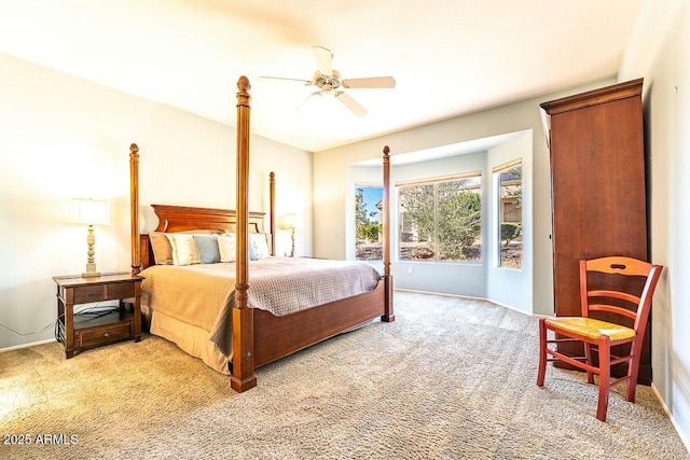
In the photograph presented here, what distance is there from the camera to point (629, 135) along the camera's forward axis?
2.09 meters

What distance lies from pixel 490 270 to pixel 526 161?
177 centimetres

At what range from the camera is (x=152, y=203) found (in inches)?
148

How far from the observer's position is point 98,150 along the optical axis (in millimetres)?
3293

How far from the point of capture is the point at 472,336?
10.1 ft

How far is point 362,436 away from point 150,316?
8.84 ft

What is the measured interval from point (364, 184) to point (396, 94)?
2.37 m

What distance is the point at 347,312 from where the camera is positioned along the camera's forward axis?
10.2ft

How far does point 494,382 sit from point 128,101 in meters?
4.65

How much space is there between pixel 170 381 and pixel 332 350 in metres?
1.29

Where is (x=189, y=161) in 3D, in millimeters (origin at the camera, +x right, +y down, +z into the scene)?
(-2141, -948, 4113)

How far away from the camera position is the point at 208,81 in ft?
10.6

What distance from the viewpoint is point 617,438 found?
1.53 meters

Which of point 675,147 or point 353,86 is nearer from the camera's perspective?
point 675,147

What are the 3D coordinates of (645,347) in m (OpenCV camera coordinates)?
(2.05, 0.80, 2.04)

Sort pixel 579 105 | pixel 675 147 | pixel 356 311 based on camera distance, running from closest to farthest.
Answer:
1. pixel 675 147
2. pixel 579 105
3. pixel 356 311

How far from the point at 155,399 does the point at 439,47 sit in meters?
3.49

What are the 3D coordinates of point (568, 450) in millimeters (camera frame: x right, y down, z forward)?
(1087, 1074, 1454)

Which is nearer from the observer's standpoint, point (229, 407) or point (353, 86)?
point (229, 407)

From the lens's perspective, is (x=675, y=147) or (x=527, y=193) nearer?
(x=675, y=147)

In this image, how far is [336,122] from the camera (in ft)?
14.6

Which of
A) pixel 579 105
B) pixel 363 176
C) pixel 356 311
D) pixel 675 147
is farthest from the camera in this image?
pixel 363 176

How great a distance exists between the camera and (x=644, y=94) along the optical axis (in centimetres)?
222
